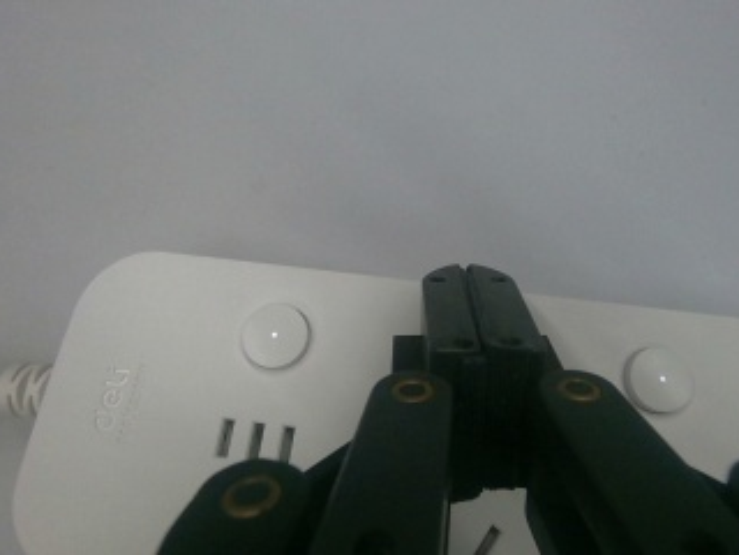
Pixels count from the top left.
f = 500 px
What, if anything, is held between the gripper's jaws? Nothing visible
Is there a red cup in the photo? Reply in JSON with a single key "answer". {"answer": "no"}
What is the depth value of the white power strip at pixel (148, 382)? Answer in millimeters. About 110mm.
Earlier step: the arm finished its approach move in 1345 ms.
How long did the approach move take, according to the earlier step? 1345 ms
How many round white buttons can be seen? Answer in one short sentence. Two round white buttons can be seen.
Given the point at (726, 183) and the point at (472, 301), return the one closer to the camera. Pretty sure it's the point at (472, 301).
